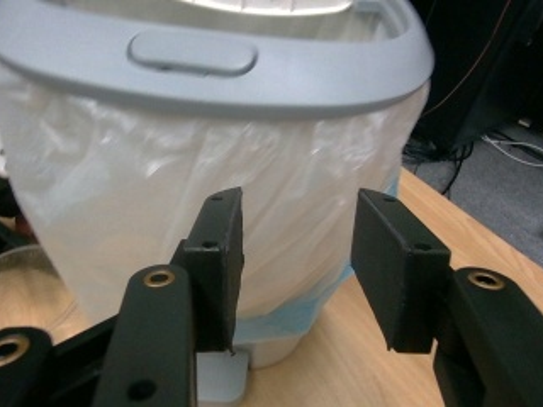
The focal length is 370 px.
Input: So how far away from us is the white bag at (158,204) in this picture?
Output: 13.0 cm.
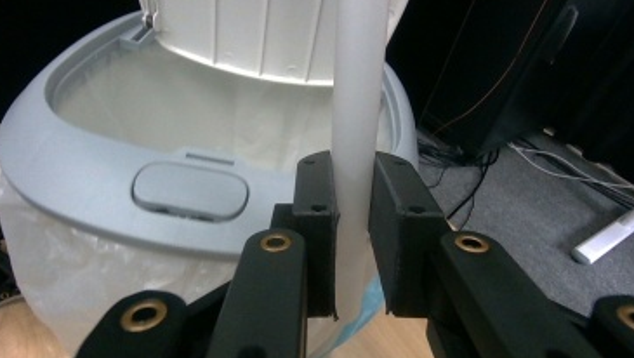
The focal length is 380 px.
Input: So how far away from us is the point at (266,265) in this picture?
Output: 6.6 cm.
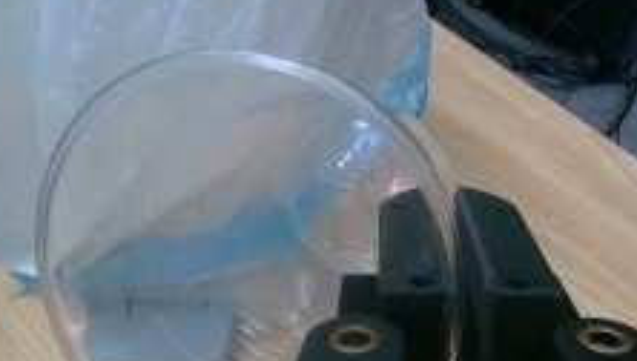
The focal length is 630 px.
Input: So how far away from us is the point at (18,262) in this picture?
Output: 26.7 cm.
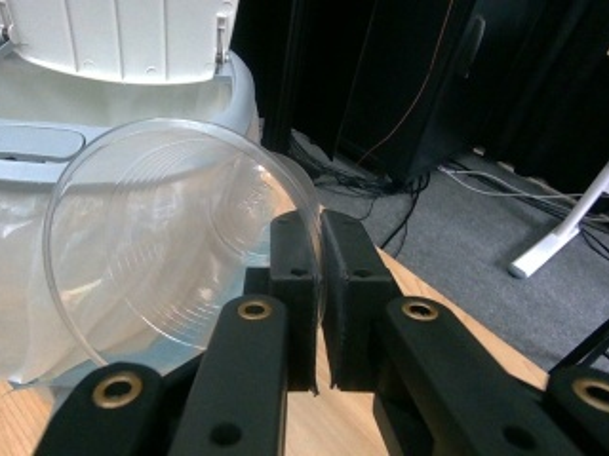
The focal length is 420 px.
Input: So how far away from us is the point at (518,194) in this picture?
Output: 190.0 cm.
